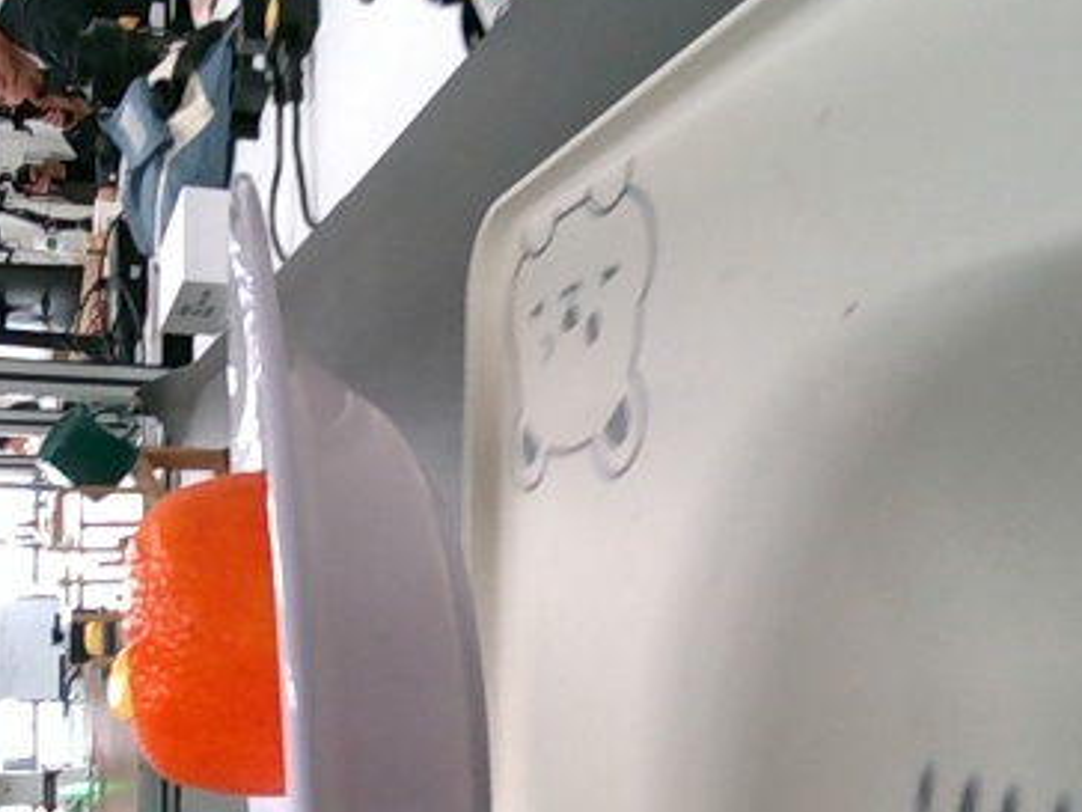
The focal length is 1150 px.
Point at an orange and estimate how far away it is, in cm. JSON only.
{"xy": [200, 617], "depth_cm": 20.1}
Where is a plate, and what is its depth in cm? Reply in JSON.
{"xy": [384, 712], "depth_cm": 16.1}
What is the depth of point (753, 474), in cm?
29.2
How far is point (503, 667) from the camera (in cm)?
44.3
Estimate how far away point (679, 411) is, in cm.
32.6
